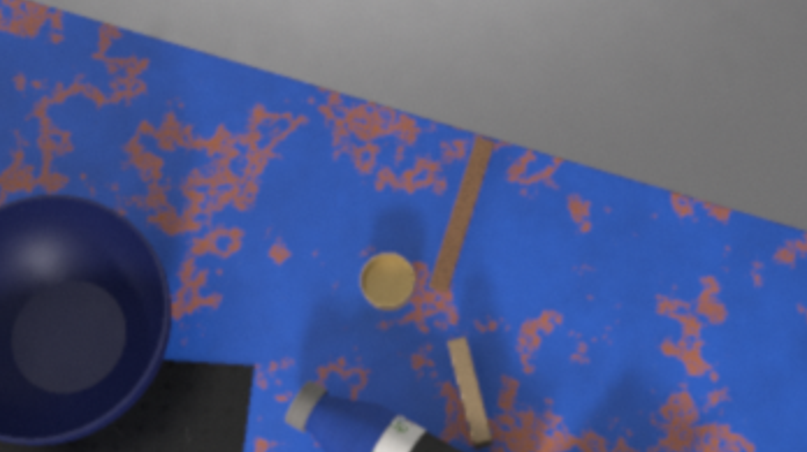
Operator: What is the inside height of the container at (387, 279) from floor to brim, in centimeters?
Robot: 1.4
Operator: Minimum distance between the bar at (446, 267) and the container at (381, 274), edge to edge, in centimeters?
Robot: 0.9
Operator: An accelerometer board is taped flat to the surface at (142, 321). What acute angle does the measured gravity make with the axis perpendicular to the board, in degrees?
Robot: 41
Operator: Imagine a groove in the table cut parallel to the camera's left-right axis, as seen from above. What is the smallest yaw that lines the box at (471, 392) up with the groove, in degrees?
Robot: 76
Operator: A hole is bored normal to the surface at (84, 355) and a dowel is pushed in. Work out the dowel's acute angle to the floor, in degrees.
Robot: 90
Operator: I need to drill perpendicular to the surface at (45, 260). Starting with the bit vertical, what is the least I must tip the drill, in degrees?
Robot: 41
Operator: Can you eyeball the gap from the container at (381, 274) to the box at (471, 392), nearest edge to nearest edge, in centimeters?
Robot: 4.1
